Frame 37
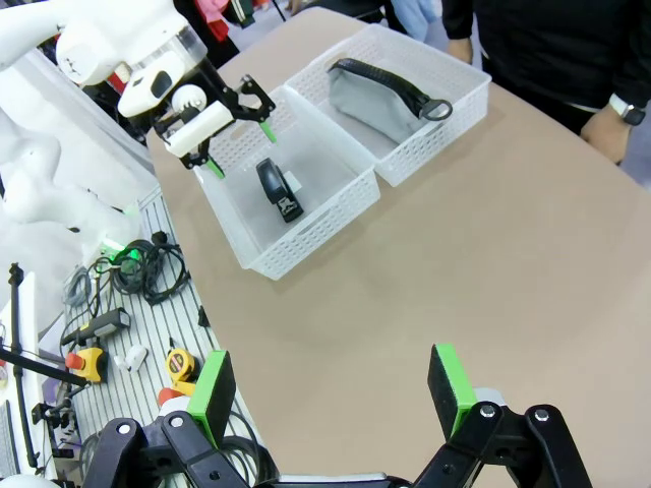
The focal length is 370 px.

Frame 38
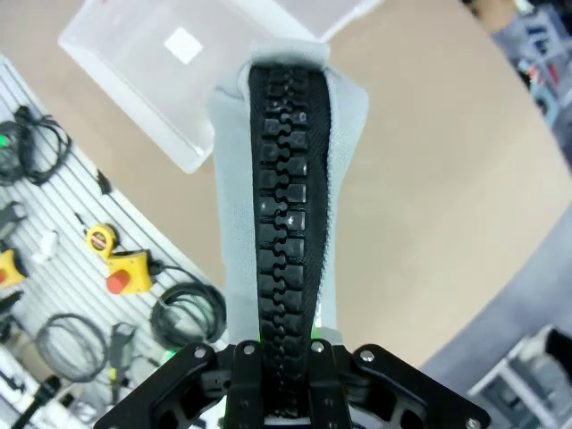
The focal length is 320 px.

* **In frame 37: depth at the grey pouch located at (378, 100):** 526 millimetres
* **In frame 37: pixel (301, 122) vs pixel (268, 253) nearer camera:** pixel (268, 253)
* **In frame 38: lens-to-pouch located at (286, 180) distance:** 92 millimetres
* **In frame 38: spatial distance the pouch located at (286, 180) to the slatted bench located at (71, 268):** 714 millimetres
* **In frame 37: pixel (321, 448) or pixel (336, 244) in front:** pixel (321, 448)
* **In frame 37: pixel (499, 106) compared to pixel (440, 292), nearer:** pixel (440, 292)
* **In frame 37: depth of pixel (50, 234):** 1606 millimetres
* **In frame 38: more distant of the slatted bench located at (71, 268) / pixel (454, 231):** the slatted bench located at (71, 268)
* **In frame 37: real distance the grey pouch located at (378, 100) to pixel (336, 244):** 230 millimetres
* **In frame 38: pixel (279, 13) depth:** 325 millimetres
